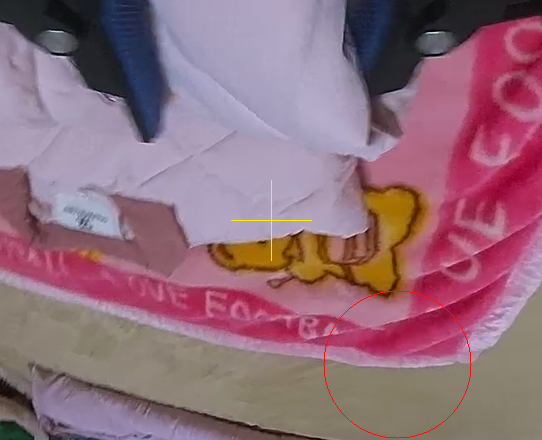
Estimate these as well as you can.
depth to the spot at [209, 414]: 105.0 cm
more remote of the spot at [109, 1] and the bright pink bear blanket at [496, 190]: The bright pink bear blanket at [496, 190]
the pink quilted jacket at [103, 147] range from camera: 31.2 cm
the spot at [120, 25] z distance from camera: 7.3 cm
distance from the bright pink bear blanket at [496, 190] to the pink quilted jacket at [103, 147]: 31.2 cm
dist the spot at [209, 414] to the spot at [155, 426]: 14.7 cm
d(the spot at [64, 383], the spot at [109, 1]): 126.4 cm
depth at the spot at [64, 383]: 109.6 cm
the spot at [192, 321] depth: 62.0 cm
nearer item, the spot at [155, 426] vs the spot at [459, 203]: The spot at [459, 203]
